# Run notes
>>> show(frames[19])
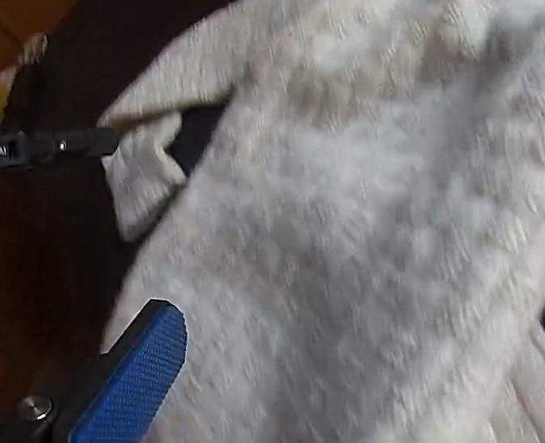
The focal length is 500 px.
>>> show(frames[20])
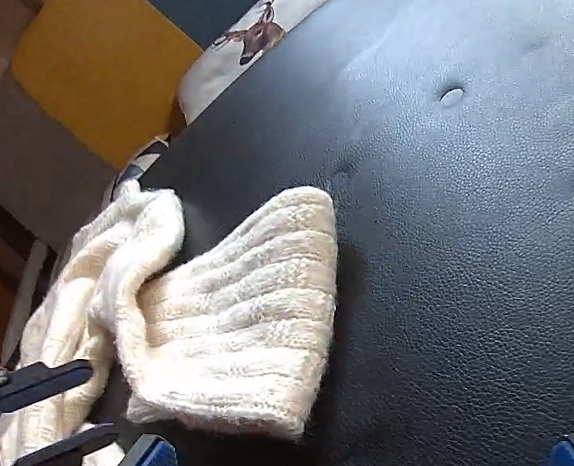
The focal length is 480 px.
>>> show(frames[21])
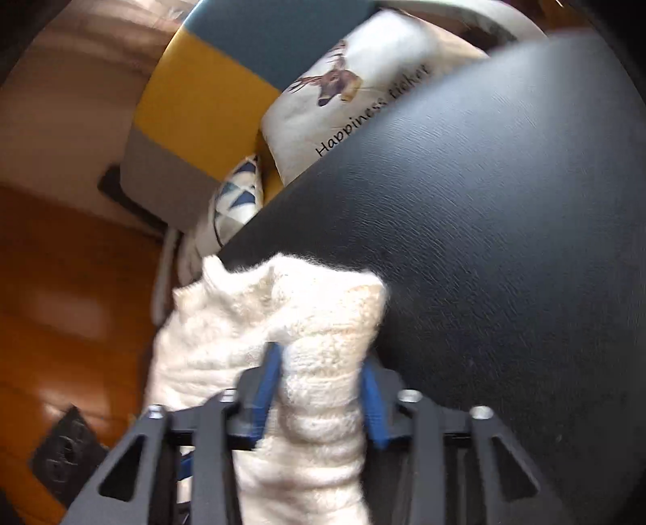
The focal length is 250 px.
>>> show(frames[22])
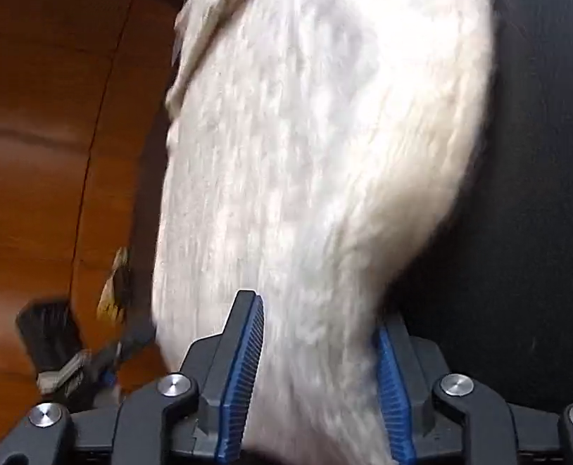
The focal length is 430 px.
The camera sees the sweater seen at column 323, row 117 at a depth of 184 mm.
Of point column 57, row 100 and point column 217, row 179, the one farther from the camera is point column 57, row 100.
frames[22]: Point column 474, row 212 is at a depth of 119 mm.
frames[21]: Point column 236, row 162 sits 724 mm from the camera.
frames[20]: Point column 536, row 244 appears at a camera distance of 158 mm.
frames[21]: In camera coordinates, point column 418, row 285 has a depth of 118 mm.
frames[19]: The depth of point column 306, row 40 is 330 mm.
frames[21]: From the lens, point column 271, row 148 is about 517 mm away.
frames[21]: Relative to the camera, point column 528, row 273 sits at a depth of 79 mm.
